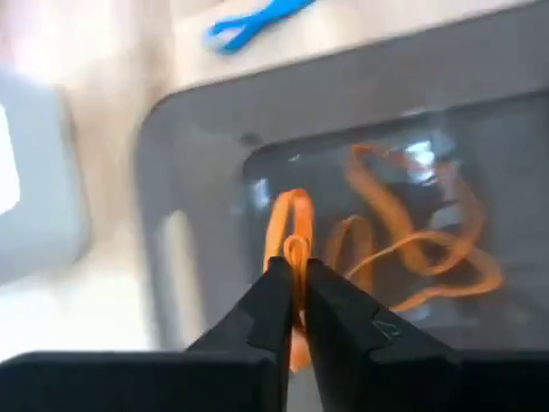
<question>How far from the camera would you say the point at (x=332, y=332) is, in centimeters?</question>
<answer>Roughly 7.3 centimeters.</answer>
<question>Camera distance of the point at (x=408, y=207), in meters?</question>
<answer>Roughly 0.182 meters.</answer>
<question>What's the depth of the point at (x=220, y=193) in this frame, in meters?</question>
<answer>Roughly 0.205 meters.</answer>
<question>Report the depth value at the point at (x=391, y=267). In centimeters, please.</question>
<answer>Roughly 18.2 centimeters.</answer>
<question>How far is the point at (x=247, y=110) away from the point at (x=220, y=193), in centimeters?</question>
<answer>Roughly 6.9 centimeters.</answer>
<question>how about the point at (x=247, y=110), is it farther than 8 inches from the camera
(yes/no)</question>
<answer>No.</answer>
